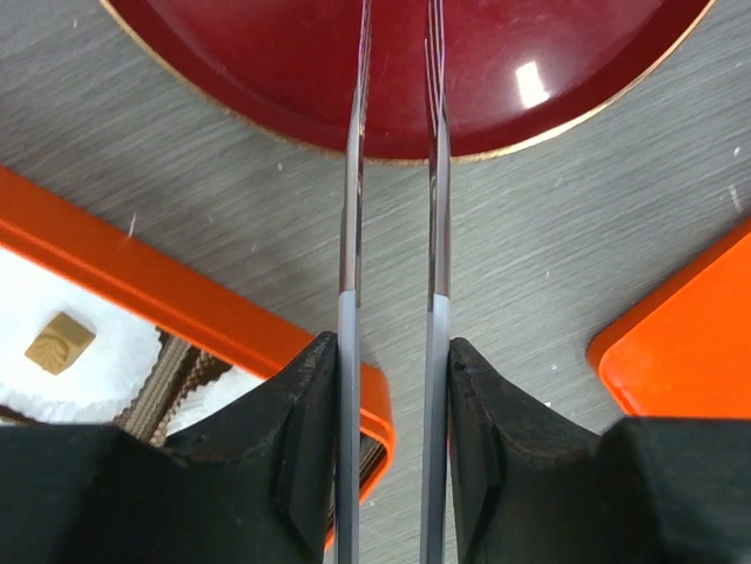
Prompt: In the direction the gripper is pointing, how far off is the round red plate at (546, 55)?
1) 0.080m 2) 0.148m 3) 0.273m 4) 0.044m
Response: 2

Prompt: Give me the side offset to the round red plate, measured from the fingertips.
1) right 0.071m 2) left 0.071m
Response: 1

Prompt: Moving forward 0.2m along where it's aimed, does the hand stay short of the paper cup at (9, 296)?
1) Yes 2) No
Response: 2

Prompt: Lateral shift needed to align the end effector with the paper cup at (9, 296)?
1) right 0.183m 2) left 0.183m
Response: 2

